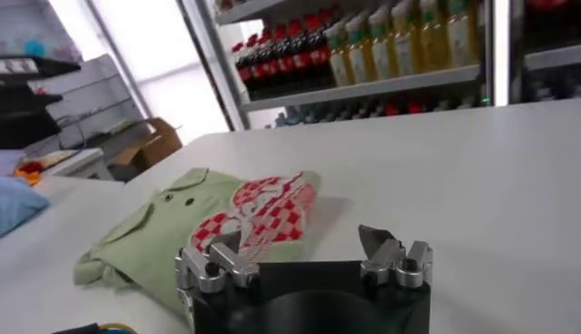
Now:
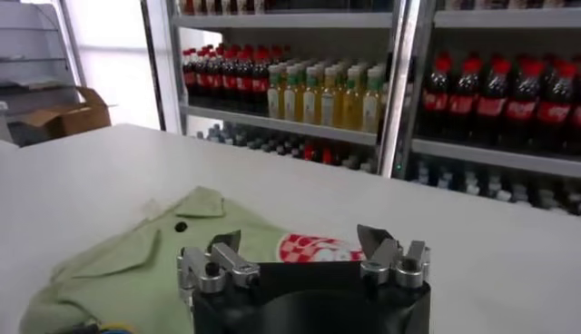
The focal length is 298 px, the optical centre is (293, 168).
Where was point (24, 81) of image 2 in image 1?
[106, 128]
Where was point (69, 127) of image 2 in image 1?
[150, 157]
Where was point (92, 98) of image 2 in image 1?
[160, 126]
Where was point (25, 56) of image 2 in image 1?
[101, 106]
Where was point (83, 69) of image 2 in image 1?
[146, 102]
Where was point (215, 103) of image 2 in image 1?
[277, 91]
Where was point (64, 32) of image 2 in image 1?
[123, 74]
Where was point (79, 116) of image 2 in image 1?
[156, 144]
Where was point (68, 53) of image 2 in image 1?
[131, 91]
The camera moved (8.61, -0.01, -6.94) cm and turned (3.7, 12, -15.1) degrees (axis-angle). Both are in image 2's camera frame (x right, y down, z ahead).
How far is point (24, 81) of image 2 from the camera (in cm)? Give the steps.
In image 1: (106, 128)
Lens distortion: small
Corrected for the turn = (106, 128) rotated by (-3.7, -12, 15.1) degrees = (27, 79)
Parallax in x = 27 − 24 = 3 px, too small to triangulate
Estimated depth ≈ 227.8 cm
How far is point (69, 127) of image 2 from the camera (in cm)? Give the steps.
In image 1: (150, 157)
Lens distortion: small
Corrected for the turn = (150, 157) rotated by (-3.7, -12, 15.1) degrees = (72, 125)
Parallax in x = 72 − 69 = 3 px, too small to triangulate
Estimated depth ≈ 208.2 cm
